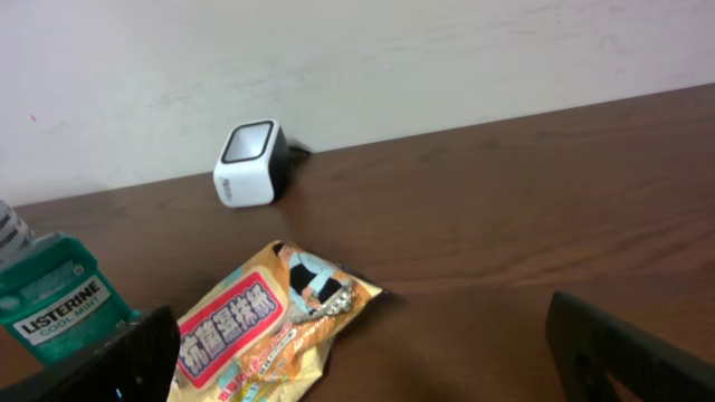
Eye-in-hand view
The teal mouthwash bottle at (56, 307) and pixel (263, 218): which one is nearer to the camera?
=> teal mouthwash bottle at (56, 307)
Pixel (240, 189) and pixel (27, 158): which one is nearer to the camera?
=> pixel (240, 189)
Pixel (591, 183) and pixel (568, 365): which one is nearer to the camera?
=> pixel (568, 365)
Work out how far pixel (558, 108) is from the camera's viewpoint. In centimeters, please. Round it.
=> 54
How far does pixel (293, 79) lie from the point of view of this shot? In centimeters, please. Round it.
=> 57
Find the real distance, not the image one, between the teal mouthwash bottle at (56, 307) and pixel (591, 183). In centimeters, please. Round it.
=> 49
